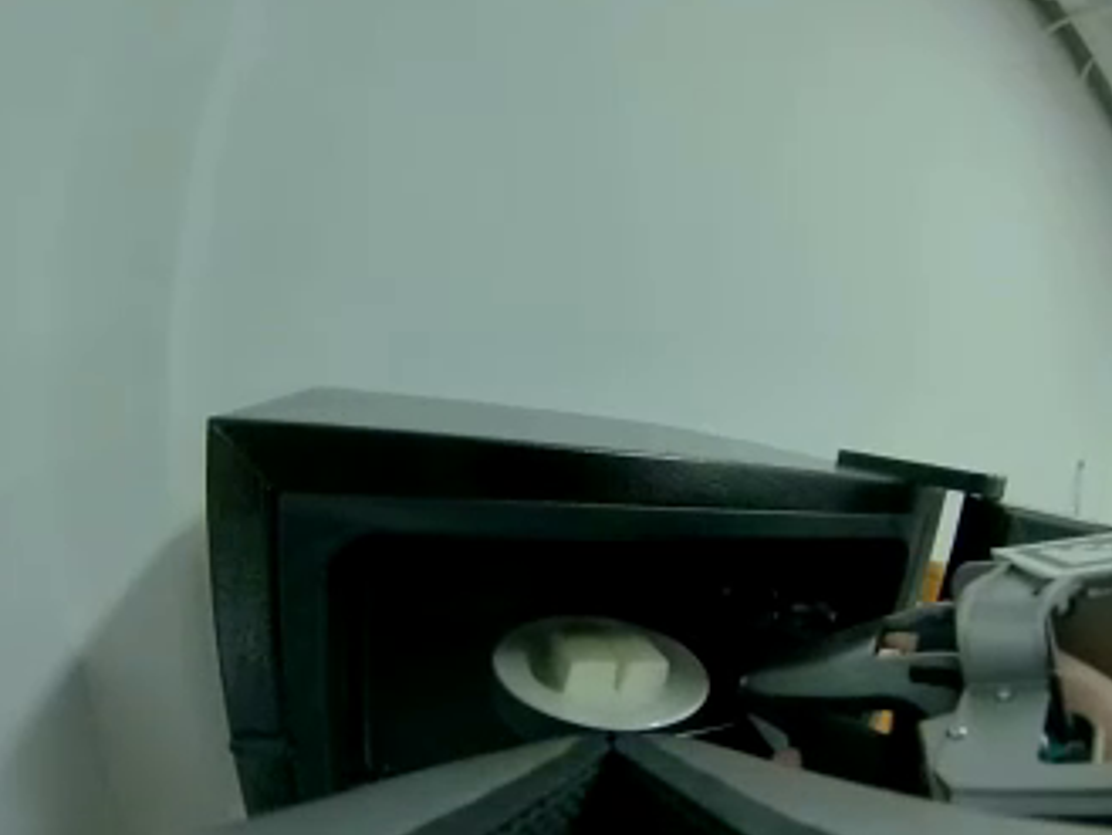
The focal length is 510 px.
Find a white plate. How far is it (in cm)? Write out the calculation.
Location: (532, 674)
Opposite edges: (491, 659), (709, 690)
Size in the image = sqrt((709 - 491)^2 + (690 - 659)^2) = 220 px
Actual size ≈ 15.2 cm
Depth = focal length * actual size / size in the image = 510 * 15.2 / 220 = 35.2 cm
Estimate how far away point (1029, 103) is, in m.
1.044
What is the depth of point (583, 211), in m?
0.624
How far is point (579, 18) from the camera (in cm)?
55.4
